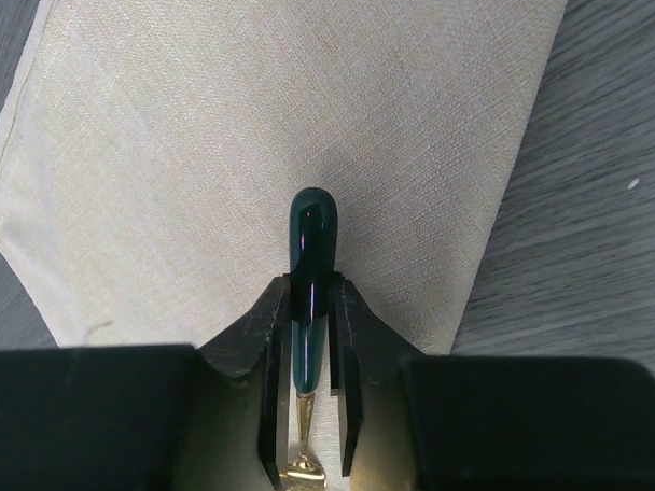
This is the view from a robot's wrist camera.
Give the depth of the spot at (x=394, y=137) relative to the camera.
[a] 19.7 inches
[b] 2.4 inches
[c] 9.8 inches
[d] 4.8 inches
[d] 4.8 inches
How far off is the fork at (x=312, y=243) from whoever took this picture?
[a] 8.8 inches
[b] 5.1 inches
[b] 5.1 inches
In this photo, does the spot at (x=422, y=46) lie less than 9 inches from the point the shot was taken from?
[a] No
[b] Yes
[b] Yes
Range to the spot at (x=331, y=83)?
[a] 5.0 inches
[b] 10.8 inches
[a] 5.0 inches
Check: the spot at (x=59, y=83) nearer than 10 inches to camera?
[a] No
[b] Yes
[b] Yes
